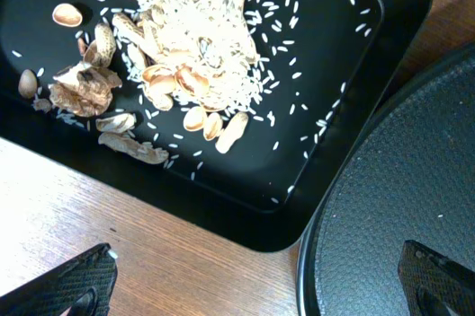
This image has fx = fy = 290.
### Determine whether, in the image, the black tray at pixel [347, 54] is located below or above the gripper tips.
Above.

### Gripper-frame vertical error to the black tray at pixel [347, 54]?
Up: 0.048 m.

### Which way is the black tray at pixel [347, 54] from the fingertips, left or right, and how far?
Right: 0.059 m.

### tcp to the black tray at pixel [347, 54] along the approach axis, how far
0.132 m.

